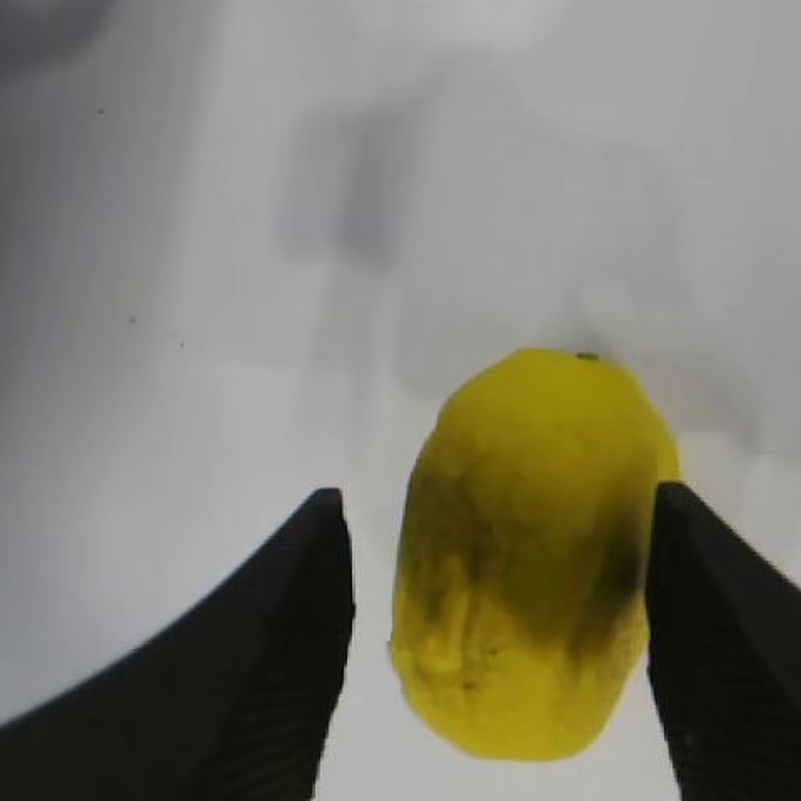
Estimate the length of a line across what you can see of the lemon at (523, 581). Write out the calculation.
Actual span ≈ 6.2 cm
Opposite edges: (490, 757), (567, 353)
Apparent span = √((567 - 490)² + (757 - 353)²) = 411 px
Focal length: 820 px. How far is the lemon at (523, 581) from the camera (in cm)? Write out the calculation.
Distance = focal length · actual span / apparent span = 820 · 6.2 / 411 = 12.4 cm
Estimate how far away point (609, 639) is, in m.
0.120
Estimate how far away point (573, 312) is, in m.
0.161
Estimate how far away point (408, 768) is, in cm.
16.4
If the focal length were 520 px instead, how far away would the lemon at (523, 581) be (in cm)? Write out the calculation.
Distance = focal length · actual span / apparent span = 520 · 6.2 / 411 = 7.8 cm
